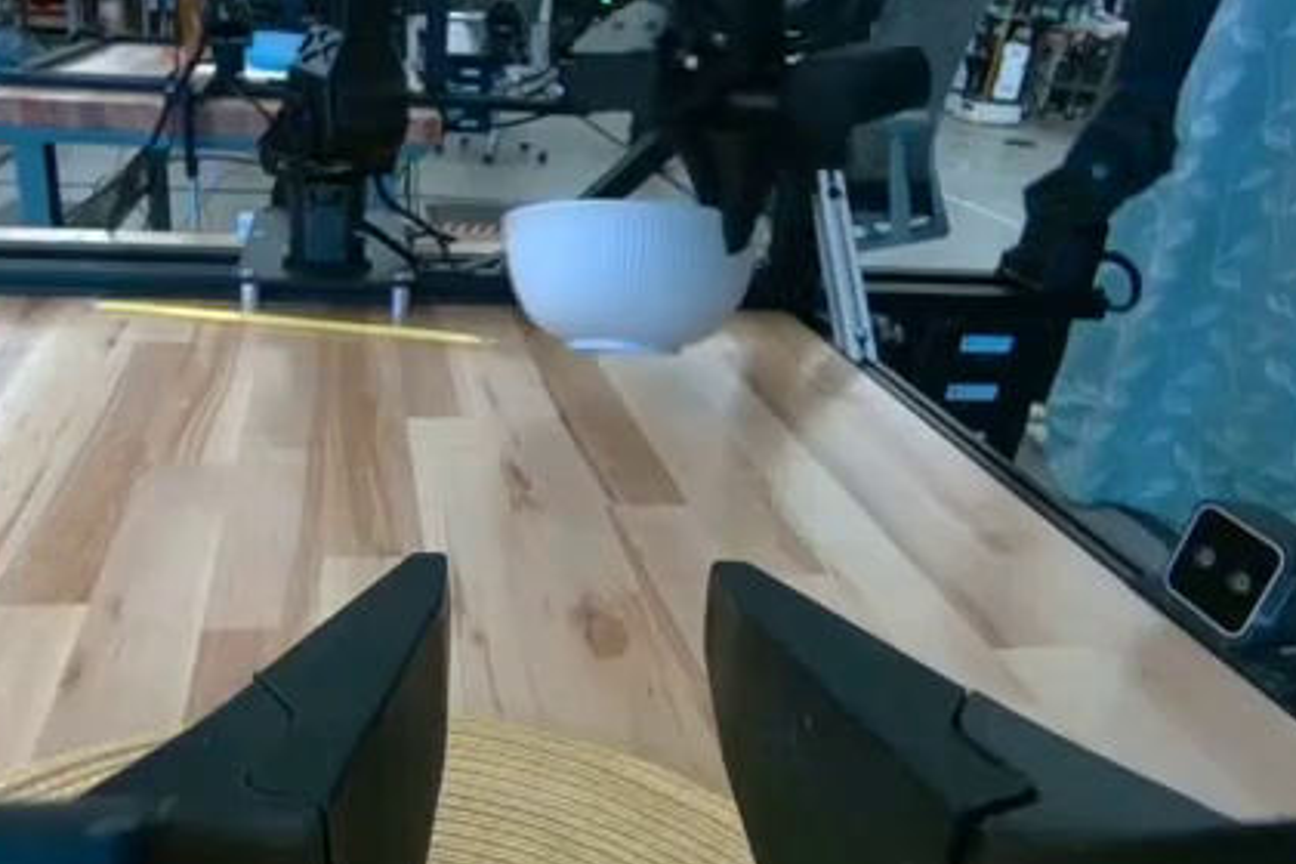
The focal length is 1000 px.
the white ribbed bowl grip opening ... 80mm.
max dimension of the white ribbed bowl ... 129mm.
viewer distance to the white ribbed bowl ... 516mm.
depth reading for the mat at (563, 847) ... 303mm.
